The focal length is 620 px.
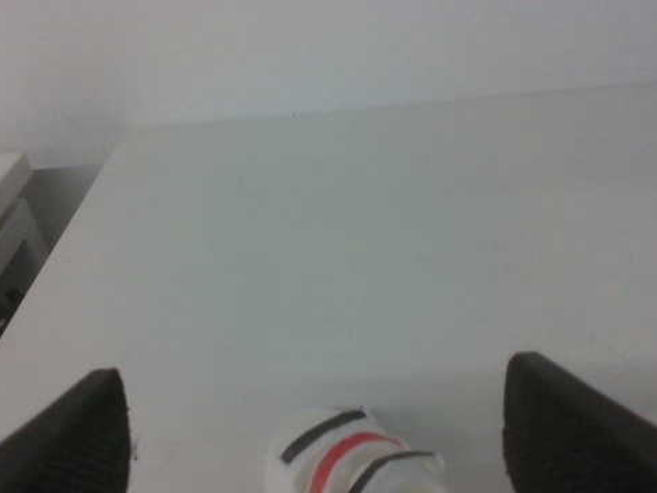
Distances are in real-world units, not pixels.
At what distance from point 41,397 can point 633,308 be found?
1.082 feet

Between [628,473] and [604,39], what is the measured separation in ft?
1.984

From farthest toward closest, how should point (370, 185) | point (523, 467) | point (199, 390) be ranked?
1. point (370, 185)
2. point (199, 390)
3. point (523, 467)

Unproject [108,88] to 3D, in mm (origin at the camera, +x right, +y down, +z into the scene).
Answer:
(-220, -158, 613)

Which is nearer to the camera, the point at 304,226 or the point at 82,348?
the point at 82,348

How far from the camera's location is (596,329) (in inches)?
13.60

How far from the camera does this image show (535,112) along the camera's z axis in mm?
614

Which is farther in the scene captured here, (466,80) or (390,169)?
(466,80)

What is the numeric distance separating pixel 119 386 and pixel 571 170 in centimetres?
46.1

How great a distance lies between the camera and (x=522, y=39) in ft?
1.953

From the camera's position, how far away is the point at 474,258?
41.0 centimetres

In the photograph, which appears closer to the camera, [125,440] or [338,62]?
[125,440]

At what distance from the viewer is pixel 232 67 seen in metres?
0.605

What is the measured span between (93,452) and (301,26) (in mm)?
544

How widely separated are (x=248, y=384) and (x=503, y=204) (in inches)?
9.51

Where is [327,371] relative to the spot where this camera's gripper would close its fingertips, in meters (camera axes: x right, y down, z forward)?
(0.001, 0.036, 0.214)

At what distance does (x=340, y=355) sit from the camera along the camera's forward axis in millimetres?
344

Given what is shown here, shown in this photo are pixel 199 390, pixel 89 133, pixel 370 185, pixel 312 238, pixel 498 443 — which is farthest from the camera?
pixel 89 133

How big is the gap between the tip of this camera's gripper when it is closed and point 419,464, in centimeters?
13.1

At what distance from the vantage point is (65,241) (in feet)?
1.540

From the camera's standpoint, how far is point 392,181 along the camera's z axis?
1.671 feet

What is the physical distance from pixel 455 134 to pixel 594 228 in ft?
0.623

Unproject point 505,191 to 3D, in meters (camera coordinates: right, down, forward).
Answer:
(0.135, -0.042, 0.482)

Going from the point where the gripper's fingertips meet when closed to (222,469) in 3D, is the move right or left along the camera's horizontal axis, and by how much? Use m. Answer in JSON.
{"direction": "left", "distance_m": 0.048}

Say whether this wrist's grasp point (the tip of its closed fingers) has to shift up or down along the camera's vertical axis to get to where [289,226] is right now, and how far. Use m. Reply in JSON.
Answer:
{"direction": "up", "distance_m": 0.046}

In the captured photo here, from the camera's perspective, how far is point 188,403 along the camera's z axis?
0.321 metres

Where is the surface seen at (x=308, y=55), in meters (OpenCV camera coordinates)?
(-0.019, -0.185, 0.600)
